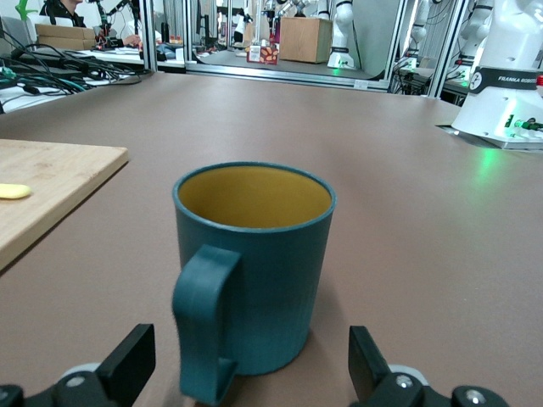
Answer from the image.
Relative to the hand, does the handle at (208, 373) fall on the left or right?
left
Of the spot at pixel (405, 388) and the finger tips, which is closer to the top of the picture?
the finger tips
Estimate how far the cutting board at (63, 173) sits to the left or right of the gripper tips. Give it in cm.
left 21.9 centimetres
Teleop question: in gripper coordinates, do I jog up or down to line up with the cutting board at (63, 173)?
up
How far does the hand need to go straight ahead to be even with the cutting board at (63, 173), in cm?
19.7 centimetres
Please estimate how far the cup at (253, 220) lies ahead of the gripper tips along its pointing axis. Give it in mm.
44 millimetres
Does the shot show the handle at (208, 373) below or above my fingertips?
below
